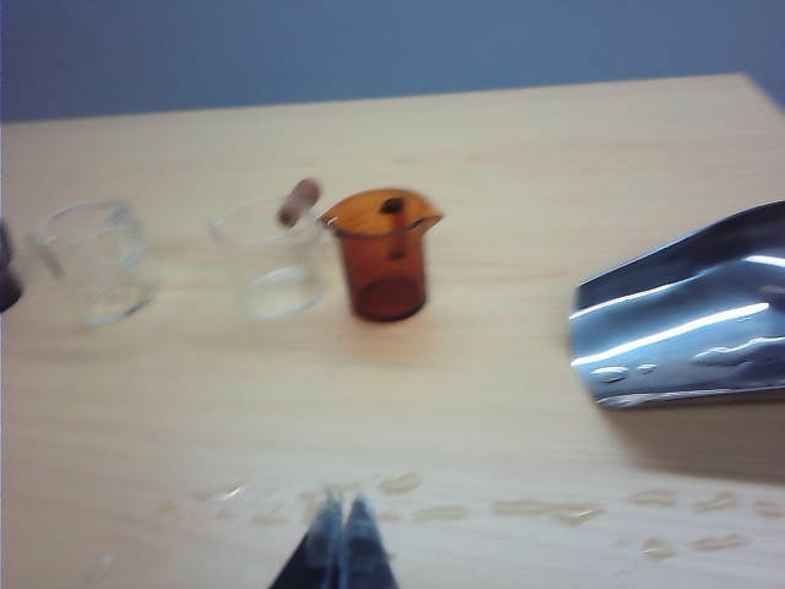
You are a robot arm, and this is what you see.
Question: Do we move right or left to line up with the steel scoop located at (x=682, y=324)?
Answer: right

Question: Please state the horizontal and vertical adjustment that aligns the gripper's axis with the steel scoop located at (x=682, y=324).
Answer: right by 0.143 meters / down by 0.074 meters

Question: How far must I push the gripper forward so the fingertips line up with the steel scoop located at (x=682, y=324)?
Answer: 0.165 meters

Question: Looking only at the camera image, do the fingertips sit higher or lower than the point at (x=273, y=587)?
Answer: higher

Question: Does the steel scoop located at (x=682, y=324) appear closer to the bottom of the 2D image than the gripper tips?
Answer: no

